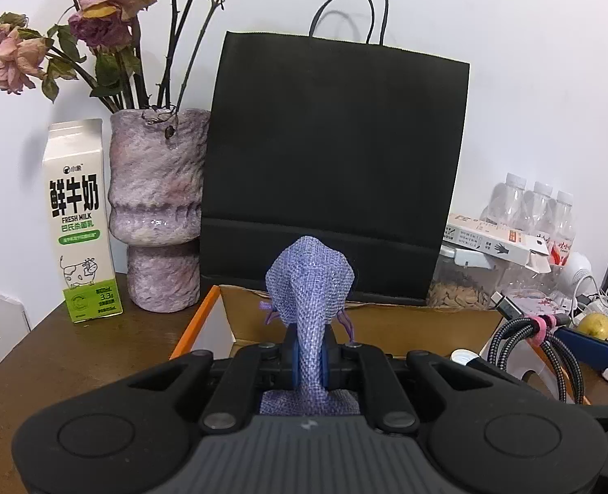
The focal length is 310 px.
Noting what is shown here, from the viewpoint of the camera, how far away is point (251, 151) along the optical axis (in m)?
0.28

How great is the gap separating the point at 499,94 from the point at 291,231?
1.211 feet

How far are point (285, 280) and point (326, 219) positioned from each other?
0.516 ft

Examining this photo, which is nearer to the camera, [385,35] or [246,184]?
[246,184]

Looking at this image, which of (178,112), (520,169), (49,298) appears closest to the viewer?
(178,112)

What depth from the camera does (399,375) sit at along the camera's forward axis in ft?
0.28

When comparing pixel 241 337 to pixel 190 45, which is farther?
pixel 190 45

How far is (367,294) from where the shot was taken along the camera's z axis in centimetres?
32.3

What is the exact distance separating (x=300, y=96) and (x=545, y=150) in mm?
407

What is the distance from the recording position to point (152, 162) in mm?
270

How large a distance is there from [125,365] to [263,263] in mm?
182

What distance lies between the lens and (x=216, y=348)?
0.839 ft

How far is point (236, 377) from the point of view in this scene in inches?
2.98

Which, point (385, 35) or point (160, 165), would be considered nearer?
point (160, 165)

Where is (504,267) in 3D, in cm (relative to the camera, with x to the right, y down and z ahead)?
(23.7, 2.2, 30.3)

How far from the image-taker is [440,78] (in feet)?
0.79

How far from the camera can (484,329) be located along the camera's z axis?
300mm

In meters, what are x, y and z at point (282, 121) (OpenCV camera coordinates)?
(-0.021, -0.120, 0.274)

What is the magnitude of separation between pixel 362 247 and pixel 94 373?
30.3cm

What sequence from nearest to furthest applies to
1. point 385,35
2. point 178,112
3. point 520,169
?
1. point 178,112
2. point 385,35
3. point 520,169

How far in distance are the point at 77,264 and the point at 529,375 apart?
1.630 feet

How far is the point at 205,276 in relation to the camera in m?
0.32

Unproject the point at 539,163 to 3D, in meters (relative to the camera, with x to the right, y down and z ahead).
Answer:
(0.379, -0.139, 0.369)
